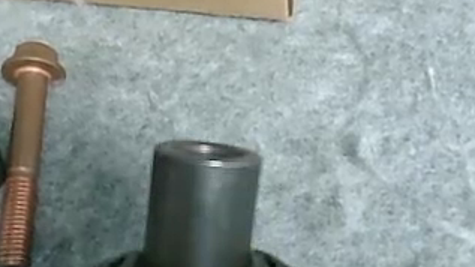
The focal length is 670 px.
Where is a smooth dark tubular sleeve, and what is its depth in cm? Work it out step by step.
Location: (203, 218)
Endpoints: (144, 247), (248, 259)
Size in the image = √((248 − 144)² + (259 − 247)²) = 105 px
True size ≈ 1.9 cm
Depth = focal length × true size ÷ size in the image = 670 × 1.9 ÷ 105 = 12.1 cm
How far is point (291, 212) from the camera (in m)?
0.200
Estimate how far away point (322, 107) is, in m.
0.218
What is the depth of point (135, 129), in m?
0.221
